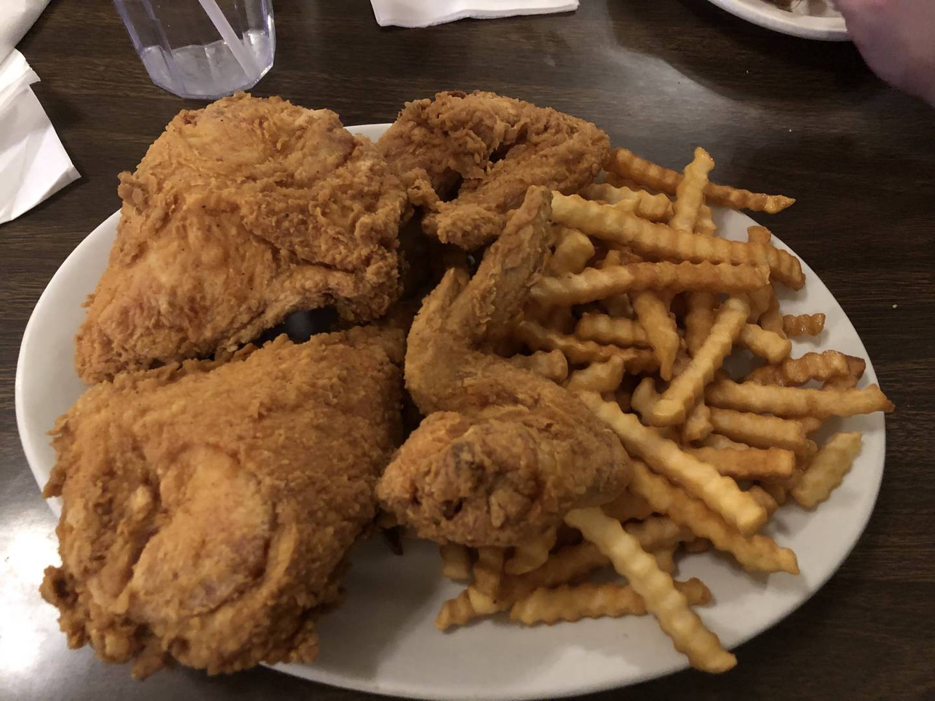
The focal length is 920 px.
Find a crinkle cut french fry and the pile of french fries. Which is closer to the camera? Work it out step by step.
Crinkle cut french fry: pixel (671, 238), depth ≈ 34.1 cm
Pile of french fries: pixel (669, 403), depth ≈ 30.7 cm
Comparison: 30.7 < 34.1
Closer: pile of french fries
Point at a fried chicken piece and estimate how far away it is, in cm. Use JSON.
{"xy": [220, 501], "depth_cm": 26.5}
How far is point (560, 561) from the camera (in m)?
0.303
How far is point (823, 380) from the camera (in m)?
0.333
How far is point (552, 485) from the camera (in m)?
0.272
